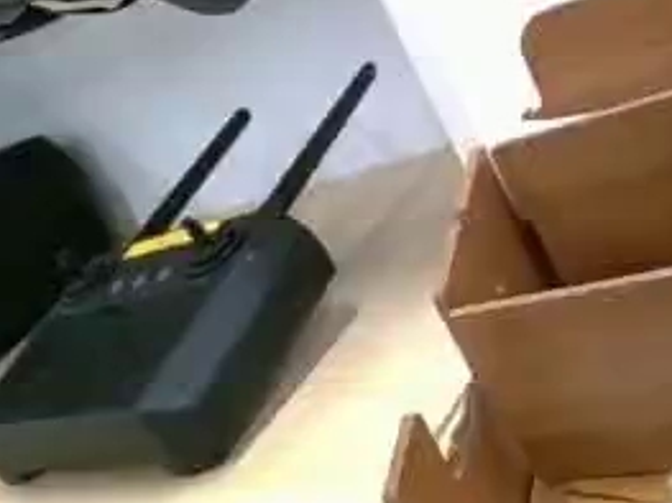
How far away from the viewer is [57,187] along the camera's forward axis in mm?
790

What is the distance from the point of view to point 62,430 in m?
0.483

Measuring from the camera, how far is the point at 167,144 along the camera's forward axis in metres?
0.753

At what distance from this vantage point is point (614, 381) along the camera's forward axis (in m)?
0.230

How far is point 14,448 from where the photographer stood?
512mm

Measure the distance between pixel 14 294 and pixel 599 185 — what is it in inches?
22.48

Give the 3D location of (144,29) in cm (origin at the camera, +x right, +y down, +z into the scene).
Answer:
(-12.1, -14.0, 71.5)

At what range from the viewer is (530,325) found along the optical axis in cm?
23.3

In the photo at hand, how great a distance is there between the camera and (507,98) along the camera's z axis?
17.85 inches

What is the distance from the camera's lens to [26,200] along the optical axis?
2.541ft

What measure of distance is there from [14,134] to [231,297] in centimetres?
40.6

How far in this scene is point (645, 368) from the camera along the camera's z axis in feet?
0.740

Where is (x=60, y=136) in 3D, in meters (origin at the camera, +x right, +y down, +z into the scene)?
(-0.194, -0.080, 0.797)

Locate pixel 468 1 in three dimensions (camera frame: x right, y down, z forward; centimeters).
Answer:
(5.3, -9.9, 44.4)
